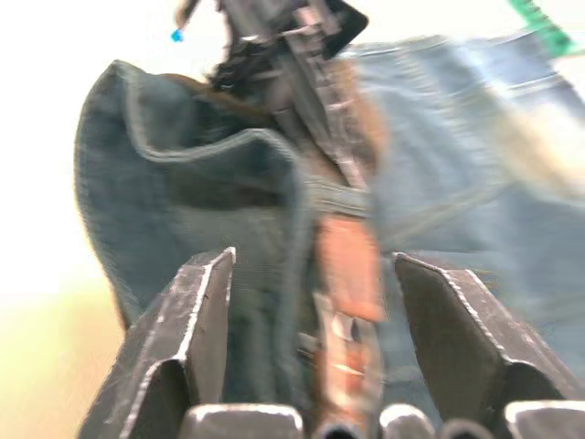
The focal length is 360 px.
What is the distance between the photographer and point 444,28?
0.372 metres

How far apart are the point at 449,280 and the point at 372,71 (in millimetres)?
261

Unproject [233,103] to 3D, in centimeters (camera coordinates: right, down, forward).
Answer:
(-2.8, -5.6, 17.4)

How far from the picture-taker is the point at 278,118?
0.562 feet

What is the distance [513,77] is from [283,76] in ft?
1.042

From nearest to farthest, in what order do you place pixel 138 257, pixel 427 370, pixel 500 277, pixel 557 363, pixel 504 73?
pixel 557 363 → pixel 427 370 → pixel 138 257 → pixel 500 277 → pixel 504 73

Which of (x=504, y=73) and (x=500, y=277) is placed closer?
(x=500, y=277)

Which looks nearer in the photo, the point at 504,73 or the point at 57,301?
the point at 57,301

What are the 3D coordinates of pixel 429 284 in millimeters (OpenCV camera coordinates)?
(31, 15, 80)

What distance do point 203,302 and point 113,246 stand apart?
8.8 centimetres

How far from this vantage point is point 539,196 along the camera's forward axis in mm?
269

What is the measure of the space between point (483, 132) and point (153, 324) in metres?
0.307

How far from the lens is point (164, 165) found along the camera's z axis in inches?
6.10

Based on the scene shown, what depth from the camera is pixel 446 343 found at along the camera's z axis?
7.2 centimetres

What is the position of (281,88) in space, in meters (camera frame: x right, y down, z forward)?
(-0.005, -0.061, 0.167)

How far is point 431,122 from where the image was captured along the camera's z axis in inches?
10.92

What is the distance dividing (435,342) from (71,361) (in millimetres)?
136

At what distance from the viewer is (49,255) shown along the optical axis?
0.152 meters

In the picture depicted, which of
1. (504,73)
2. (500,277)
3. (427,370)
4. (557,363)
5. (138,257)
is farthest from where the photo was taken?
(504,73)

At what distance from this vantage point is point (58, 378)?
0.136 meters

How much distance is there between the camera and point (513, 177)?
0.271 metres

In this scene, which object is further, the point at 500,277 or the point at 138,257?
the point at 500,277

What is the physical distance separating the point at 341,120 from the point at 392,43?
21.1 cm
